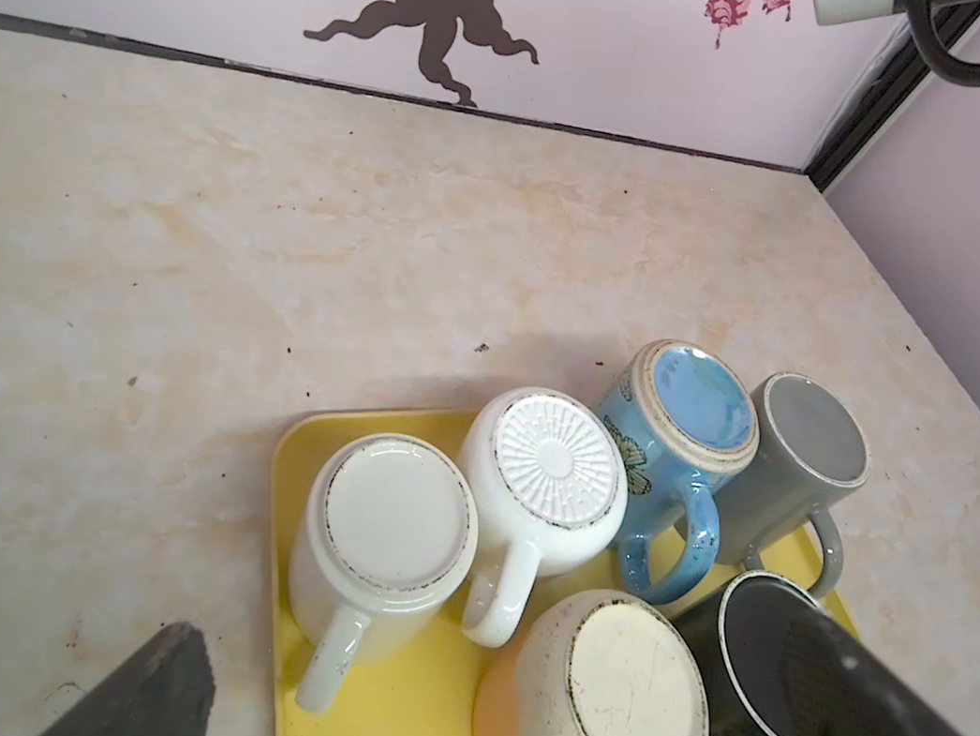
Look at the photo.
If this photo were printed and then turned round through a full circle, which side would the black mug seen at column 735, row 628 be on, left or right? Answer: Right
Hauling the small white mug seen at column 541, row 464 over to the black mug seen at column 735, row 628, which side of the small white mug seen at column 541, row 464 is the leading side, left or right? Answer: Right
If a left-to-right scan line sweeps across the photo, does it pass the gripper before or after the grey mug seen at column 809, row 464? Answer: Before
If this shot were displayed mirrored, like a selfie preview, is the grey mug seen at column 809, row 464 on the left or right of the small white mug seen at column 541, row 464? Answer: Left
